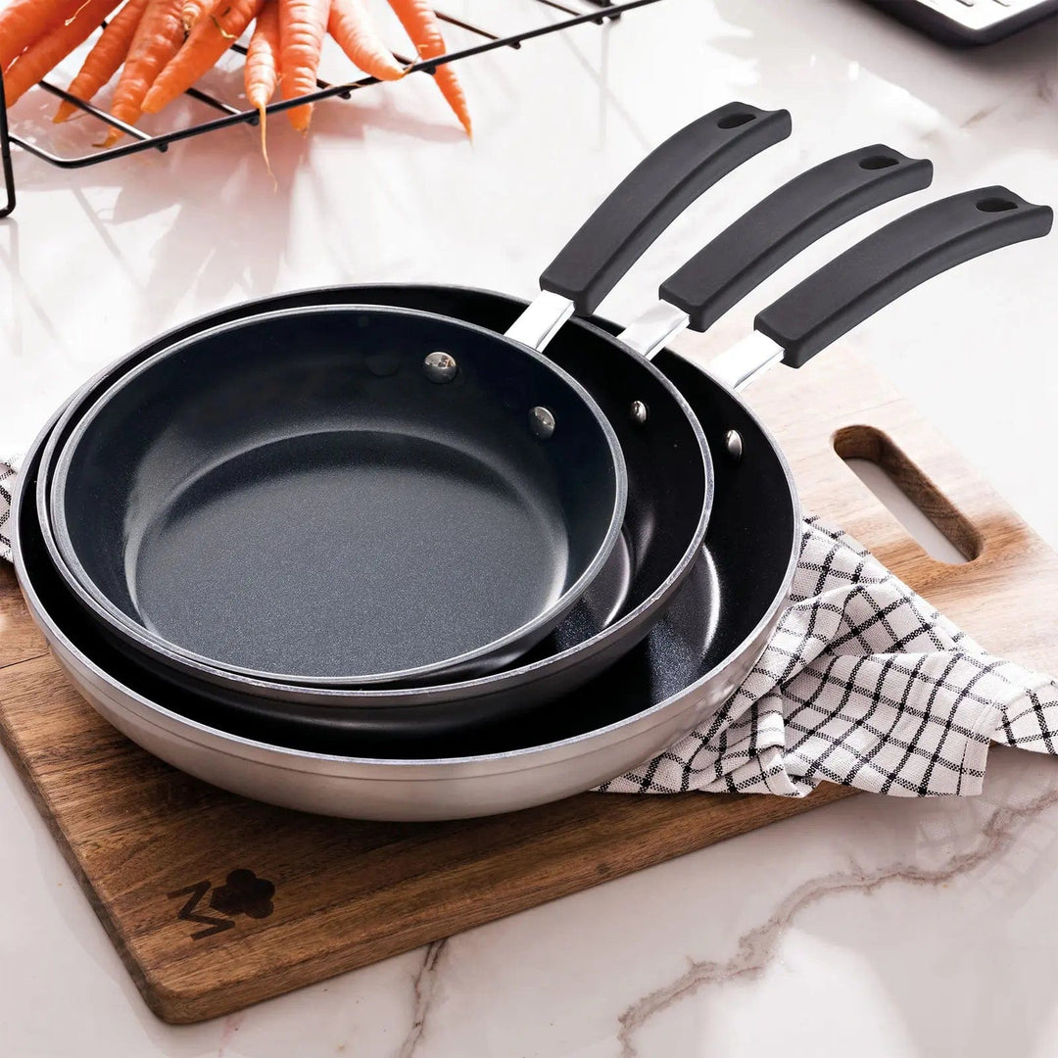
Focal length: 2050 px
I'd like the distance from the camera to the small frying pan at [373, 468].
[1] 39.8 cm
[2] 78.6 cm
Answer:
[2]
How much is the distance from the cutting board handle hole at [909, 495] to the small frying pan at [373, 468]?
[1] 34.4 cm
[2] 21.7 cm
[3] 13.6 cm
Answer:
[2]
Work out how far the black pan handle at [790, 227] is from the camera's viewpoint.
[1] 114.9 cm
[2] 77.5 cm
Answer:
[2]
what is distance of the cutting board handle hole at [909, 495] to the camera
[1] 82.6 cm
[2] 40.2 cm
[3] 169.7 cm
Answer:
[1]
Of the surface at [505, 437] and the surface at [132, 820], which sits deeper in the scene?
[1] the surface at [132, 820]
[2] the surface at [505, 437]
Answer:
[2]
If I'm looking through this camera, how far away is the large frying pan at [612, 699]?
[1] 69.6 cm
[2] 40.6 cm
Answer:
[1]
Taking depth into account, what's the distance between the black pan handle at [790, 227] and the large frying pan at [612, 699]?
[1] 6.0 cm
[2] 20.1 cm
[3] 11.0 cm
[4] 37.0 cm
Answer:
[2]
